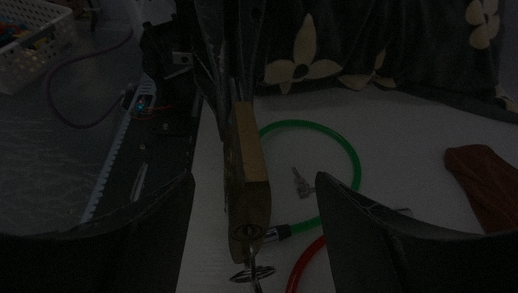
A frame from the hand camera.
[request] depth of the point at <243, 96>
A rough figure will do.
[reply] About 7in.
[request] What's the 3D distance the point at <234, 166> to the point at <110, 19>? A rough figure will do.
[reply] About 30in.
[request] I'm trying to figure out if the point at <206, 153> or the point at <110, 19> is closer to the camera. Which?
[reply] The point at <206, 153>.
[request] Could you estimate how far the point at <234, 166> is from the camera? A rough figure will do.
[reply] About 5in.
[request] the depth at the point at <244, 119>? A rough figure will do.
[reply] About 5in.
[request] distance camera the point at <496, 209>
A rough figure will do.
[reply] About 15in.
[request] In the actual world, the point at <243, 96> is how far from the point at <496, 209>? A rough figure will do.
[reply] About 17in.
